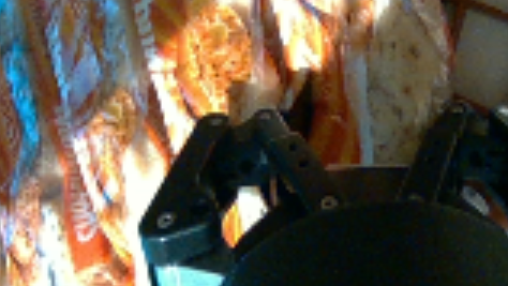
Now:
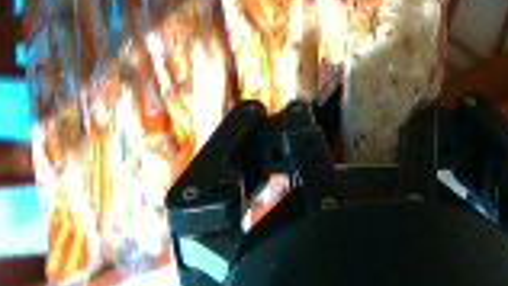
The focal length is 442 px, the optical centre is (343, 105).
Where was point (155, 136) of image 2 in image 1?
[91, 268]
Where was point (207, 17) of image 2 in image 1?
[139, 113]
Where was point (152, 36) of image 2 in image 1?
[77, 142]
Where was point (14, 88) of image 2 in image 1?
out of view
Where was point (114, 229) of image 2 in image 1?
out of view
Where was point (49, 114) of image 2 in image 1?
out of view
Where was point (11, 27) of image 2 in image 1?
out of view
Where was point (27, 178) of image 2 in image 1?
out of view
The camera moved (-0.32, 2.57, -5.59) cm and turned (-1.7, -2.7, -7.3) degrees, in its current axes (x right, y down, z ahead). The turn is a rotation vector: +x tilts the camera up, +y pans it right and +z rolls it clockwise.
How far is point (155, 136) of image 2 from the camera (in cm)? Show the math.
Match in image 1: (91, 268)
Lens distortion: too large to triangulate
Depth by eye: about 29.9 cm
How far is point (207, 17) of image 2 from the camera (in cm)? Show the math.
Match in image 1: (139, 113)
Lens distortion: too large to triangulate
Depth by eye: about 27.3 cm
